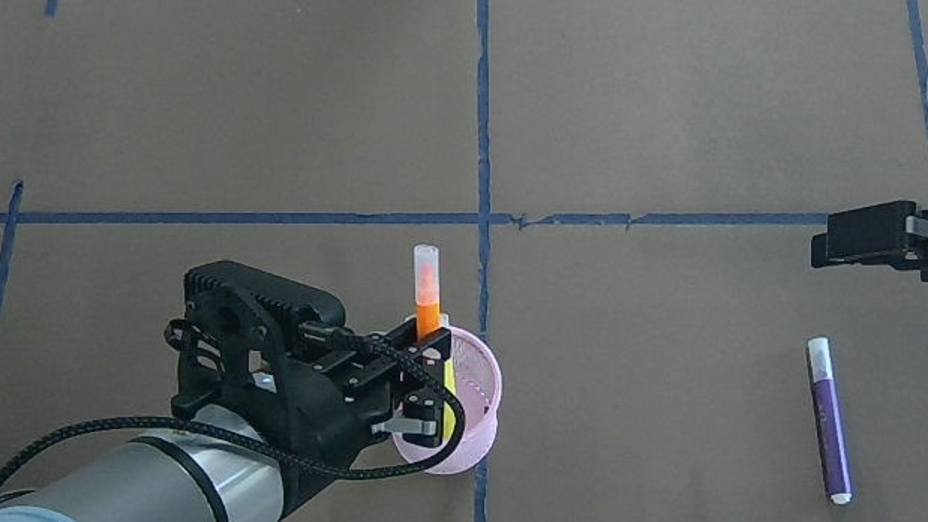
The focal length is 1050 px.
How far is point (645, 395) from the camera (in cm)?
84.6
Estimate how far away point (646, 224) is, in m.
0.898
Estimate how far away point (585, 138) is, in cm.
92.9
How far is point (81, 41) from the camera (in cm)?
95.6
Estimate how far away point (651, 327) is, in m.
0.862
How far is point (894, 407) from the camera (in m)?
0.846
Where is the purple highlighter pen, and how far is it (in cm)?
(826, 404), 83.3 cm
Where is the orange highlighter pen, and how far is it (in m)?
(428, 297), 0.667 m
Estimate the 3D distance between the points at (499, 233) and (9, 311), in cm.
40.9
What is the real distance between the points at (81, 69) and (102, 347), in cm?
27.0
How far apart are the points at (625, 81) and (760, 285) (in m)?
0.226
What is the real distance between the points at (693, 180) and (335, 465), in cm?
48.2
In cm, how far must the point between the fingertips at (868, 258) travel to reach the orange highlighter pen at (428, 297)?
29.6
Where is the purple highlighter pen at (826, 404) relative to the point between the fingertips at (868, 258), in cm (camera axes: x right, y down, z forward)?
1.2, 10.5, 13.1
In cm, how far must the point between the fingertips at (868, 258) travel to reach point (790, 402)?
17.7
